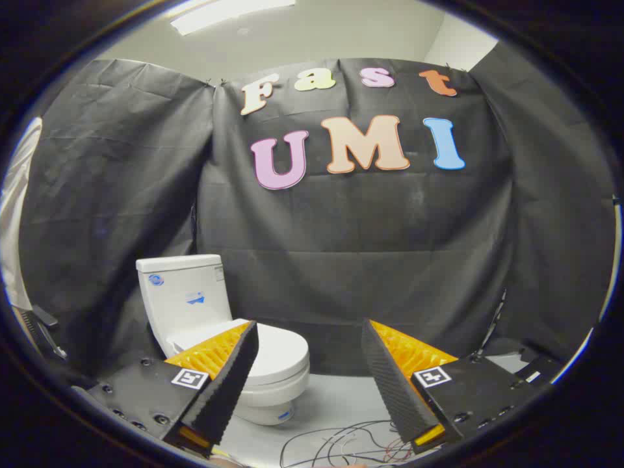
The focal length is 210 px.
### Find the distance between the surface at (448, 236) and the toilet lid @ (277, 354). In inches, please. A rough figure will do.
About 32 inches.

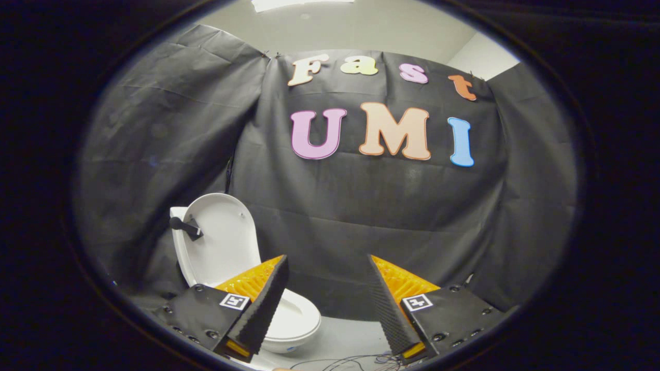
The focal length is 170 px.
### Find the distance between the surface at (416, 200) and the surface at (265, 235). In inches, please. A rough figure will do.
About 31 inches.

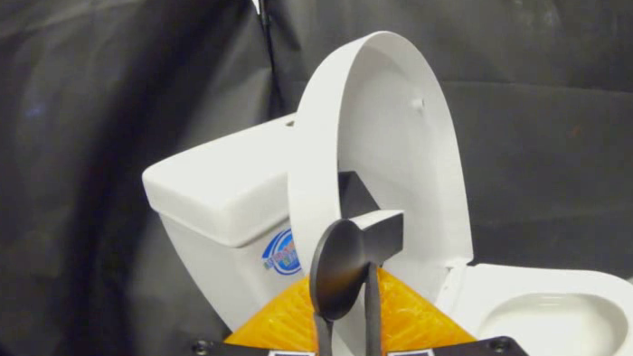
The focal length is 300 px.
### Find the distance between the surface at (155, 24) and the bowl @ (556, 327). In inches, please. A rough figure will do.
About 31 inches.

